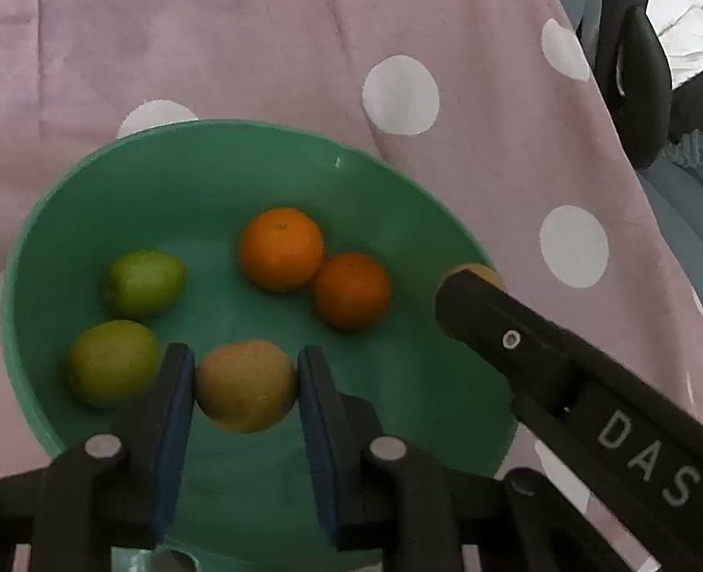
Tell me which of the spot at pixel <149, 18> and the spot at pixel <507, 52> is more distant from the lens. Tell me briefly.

Farther: the spot at pixel <507, 52>

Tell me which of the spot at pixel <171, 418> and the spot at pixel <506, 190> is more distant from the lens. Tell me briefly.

Farther: the spot at pixel <506, 190>

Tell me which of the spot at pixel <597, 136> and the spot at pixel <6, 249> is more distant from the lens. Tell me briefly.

Farther: the spot at pixel <597, 136>

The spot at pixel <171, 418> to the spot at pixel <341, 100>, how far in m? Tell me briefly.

Close to 0.330m.

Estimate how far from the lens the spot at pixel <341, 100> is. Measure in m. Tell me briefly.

About 0.364m from the camera.

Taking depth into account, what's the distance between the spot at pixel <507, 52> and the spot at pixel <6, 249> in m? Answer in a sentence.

That's roughly 0.415m.

